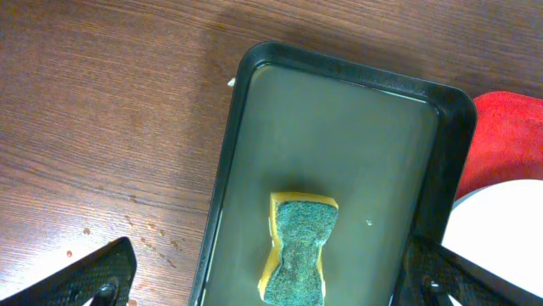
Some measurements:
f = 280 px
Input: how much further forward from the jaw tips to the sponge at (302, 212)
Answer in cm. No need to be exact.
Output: Roughly 11 centimeters ahead of the tips.
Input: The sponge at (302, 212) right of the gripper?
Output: yes
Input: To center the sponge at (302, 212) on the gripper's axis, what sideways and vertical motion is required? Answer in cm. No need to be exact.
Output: Move 3 centimeters to the right and 7 centimeters down.
